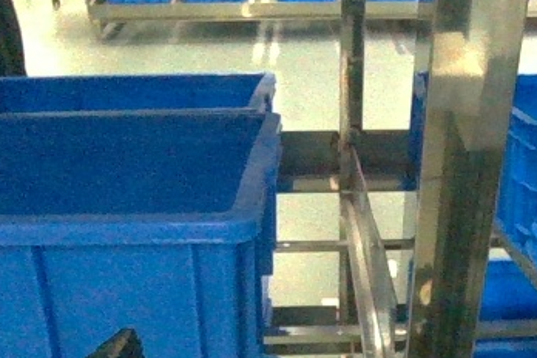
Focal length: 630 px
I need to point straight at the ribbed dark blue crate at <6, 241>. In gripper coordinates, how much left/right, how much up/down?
8.2 inches to the left, then 5.4 inches down
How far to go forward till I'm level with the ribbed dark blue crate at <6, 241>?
~9.0 inches
